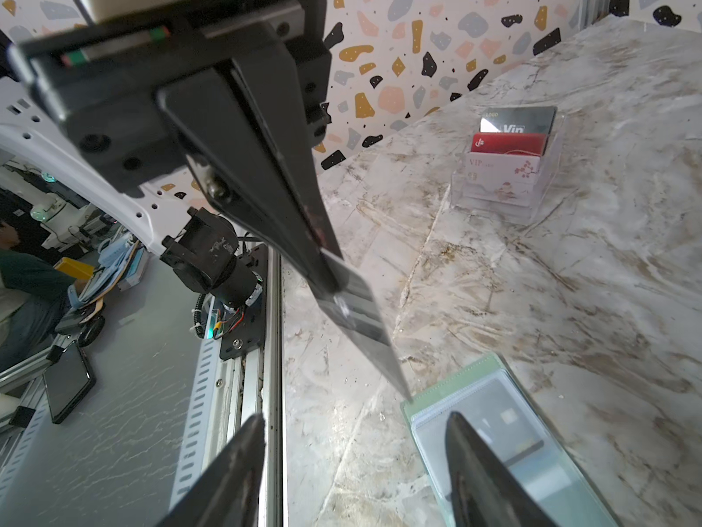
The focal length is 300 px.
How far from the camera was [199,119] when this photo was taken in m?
0.090

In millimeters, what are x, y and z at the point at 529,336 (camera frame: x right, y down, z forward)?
(171, 65, 280)

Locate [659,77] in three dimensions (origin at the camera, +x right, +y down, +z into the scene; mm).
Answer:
(425, -240, 397)

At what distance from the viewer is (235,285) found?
434mm

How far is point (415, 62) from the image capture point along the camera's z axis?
586mm

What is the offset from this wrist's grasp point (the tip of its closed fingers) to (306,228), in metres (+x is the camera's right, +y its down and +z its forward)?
(-0.016, -0.061, 0.008)

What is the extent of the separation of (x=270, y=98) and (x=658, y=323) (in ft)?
1.101

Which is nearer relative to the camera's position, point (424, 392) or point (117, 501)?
point (424, 392)

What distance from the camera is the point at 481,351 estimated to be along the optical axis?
0.289m

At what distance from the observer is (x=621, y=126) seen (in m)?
0.376

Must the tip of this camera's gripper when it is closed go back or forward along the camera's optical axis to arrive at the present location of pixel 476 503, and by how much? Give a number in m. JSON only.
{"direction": "back", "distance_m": 0.023}

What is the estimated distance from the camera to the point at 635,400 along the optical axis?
22.4cm

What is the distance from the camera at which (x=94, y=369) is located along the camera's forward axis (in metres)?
0.542

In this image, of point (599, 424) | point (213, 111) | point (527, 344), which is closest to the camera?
point (213, 111)

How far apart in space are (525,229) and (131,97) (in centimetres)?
37.7

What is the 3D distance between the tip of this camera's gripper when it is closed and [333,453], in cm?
23.4

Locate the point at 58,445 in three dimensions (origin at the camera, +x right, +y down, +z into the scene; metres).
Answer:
(-0.448, 0.262, 0.462)

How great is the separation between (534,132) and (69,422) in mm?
785

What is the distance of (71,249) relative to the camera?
1088mm

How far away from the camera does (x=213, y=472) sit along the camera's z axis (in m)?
0.070

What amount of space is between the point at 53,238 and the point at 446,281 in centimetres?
134.9

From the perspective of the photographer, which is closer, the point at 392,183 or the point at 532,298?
the point at 532,298

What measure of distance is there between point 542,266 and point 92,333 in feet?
2.564

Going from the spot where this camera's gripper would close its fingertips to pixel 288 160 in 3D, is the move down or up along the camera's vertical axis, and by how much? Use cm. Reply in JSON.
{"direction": "up", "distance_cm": 8.2}

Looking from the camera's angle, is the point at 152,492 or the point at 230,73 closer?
the point at 230,73

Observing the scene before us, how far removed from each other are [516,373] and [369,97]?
557mm

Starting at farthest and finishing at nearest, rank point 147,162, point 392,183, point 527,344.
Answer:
point 392,183 → point 527,344 → point 147,162
